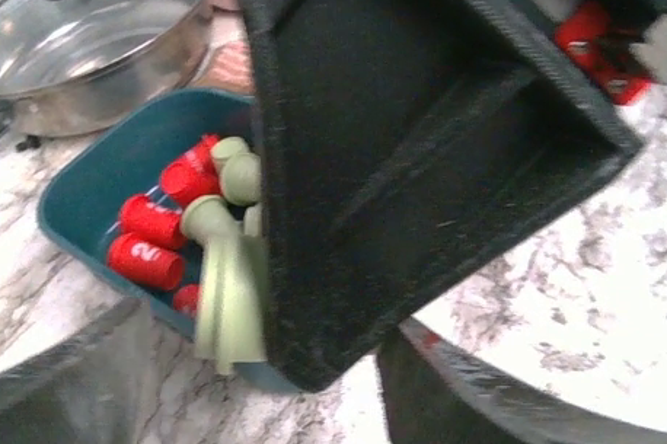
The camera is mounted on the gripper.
in the photo, does the dark teal plastic tray at (123, 166) have to go down or up to get to the red coffee capsule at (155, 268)? Answer: down
Is it necessary for the dark teal plastic tray at (123, 166) to move right to become aligned with the motionless gripper? Yes or no? Answer: yes
Should the gripper move to the right or to the left in order to line up with the red coffee capsule? Answer: left
